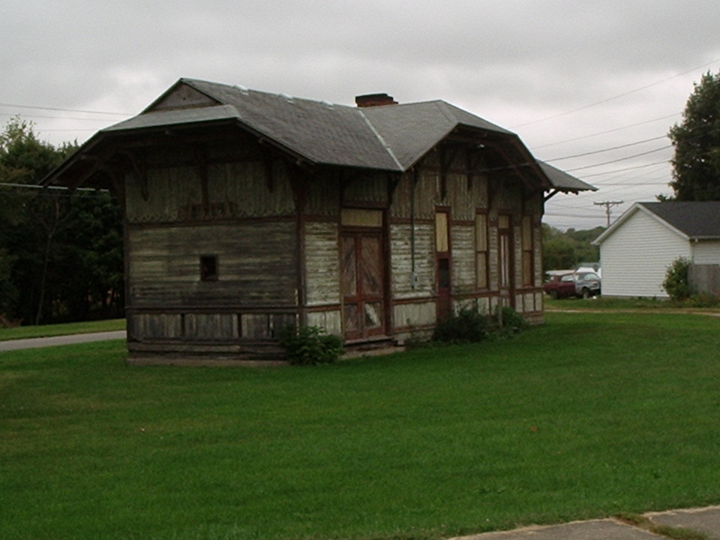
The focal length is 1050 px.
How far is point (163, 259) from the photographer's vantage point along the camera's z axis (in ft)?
76.6

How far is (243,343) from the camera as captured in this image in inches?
876

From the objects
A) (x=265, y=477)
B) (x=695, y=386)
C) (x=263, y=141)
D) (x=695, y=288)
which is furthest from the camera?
(x=695, y=288)

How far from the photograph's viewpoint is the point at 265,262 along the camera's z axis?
2205 centimetres

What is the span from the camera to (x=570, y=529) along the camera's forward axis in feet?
25.6

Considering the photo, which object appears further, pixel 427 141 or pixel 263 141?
pixel 427 141

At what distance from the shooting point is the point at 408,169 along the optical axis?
23250 mm

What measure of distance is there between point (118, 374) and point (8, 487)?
10788mm

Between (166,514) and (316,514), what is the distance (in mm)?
1229

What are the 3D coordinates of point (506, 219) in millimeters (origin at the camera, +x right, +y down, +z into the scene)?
(4252, -1468, 30406)

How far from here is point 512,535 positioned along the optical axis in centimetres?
765

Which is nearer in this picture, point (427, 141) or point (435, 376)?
point (435, 376)

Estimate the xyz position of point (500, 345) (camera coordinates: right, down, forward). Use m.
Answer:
(3.33, 1.78, 24.81)

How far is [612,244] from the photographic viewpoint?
53312 mm

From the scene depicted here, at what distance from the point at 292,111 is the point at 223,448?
13.7 metres

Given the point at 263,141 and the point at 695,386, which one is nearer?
the point at 695,386

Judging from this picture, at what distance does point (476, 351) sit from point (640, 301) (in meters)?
27.5

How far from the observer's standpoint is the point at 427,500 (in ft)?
29.0

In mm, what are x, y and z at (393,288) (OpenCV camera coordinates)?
(782, 431, 24578)

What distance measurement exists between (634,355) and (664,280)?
29.8 m

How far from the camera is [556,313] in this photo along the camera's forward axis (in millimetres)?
41188

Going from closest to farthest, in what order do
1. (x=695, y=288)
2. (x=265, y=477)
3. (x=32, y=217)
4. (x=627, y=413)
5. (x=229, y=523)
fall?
(x=229, y=523) → (x=265, y=477) → (x=627, y=413) → (x=695, y=288) → (x=32, y=217)

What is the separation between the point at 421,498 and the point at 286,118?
15.2 m
